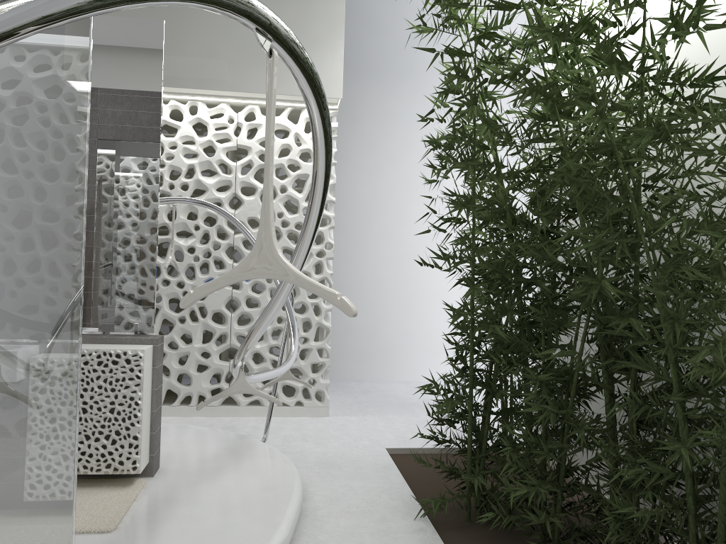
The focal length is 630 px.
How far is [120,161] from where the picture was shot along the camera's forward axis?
3938mm

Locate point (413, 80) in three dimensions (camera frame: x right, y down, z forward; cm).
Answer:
(71, -269, 881)

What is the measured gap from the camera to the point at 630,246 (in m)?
3.03

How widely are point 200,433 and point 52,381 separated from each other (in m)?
3.01

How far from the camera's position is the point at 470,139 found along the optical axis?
341cm

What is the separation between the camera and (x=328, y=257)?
636cm

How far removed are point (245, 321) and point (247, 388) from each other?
4048 mm

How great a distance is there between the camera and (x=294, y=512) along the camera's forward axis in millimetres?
3389

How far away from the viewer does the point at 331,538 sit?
3369mm

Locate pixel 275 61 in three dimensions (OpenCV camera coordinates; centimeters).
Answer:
(-19, -45, 134)

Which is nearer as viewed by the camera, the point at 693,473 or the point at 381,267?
the point at 693,473

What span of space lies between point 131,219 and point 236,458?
5.69 feet

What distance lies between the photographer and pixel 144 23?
3.96 metres

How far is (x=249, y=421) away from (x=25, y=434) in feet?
14.1

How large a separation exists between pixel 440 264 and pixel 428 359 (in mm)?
1341

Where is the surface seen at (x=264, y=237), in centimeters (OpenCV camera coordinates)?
(-21, -7, 133)

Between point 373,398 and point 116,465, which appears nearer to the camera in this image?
point 116,465

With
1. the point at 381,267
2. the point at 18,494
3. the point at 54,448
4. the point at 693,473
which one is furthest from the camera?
the point at 381,267

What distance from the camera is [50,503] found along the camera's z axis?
6.82 ft

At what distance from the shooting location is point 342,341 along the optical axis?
865 centimetres

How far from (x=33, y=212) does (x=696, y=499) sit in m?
2.91

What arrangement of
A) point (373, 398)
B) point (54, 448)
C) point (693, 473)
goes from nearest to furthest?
point (54, 448)
point (693, 473)
point (373, 398)

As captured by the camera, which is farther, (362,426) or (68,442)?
(362,426)
